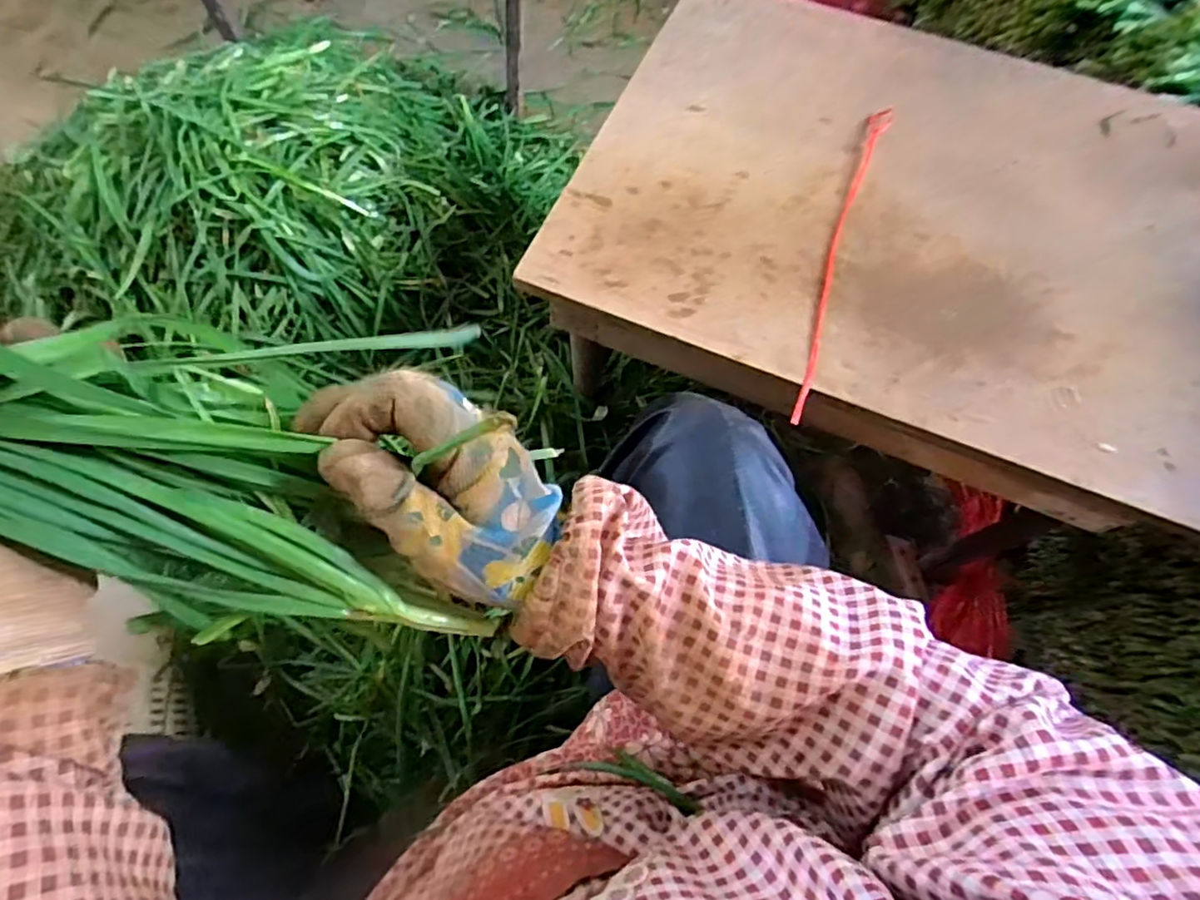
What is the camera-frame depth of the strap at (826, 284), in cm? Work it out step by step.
Edges: (884, 108), (790, 424)
Actual size across the view ≈ 29.8 cm
Size in pixels = √((884 − 790)² + (424 − 108)²) = 330 px
Focal length ≈ 610 px
Distance from the camera = focal length × actual size ÷ size in pixels = 610 × 29.8 ÷ 330 = 55.1 cm
